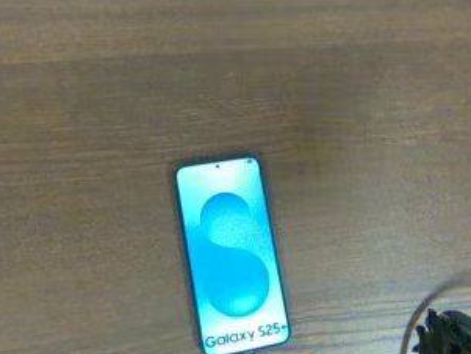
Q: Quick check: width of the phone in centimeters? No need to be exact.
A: Somewhere near 7 cm.
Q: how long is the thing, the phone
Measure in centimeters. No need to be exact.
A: I make the phone about 16 cm.
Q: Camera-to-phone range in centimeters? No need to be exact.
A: About 42 cm.
